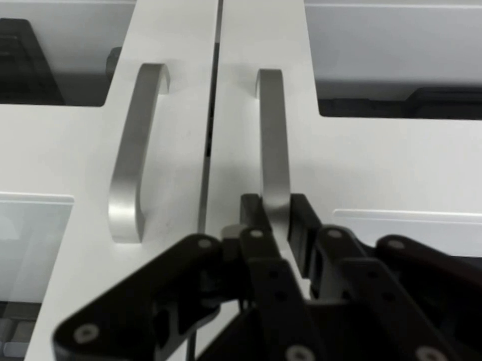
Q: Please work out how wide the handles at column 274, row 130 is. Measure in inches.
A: 0.5 inches
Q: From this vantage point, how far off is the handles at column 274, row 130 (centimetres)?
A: 18.2 centimetres
